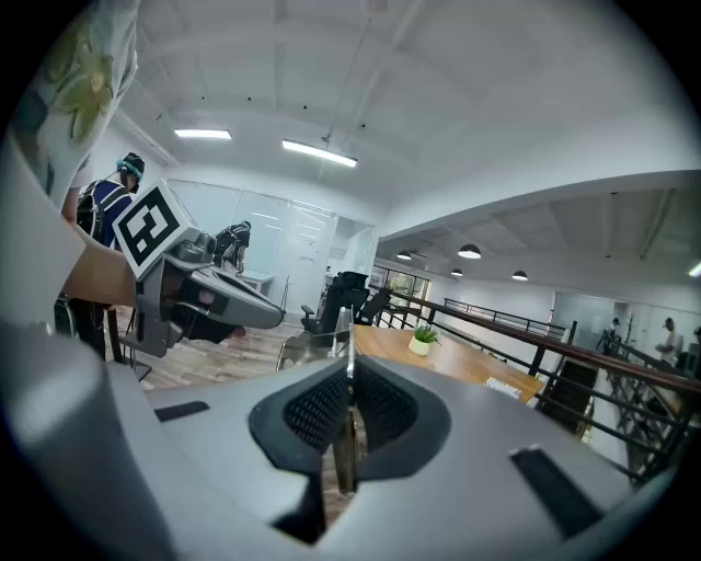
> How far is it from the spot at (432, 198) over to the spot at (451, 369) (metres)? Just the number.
2.3
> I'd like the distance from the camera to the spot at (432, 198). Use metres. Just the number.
2.2
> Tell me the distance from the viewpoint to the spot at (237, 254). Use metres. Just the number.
2.0
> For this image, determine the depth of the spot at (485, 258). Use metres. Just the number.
5.4
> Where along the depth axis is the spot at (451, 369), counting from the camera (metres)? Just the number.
0.7
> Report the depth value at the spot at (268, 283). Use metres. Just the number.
3.2
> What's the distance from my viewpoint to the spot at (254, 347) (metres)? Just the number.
1.7
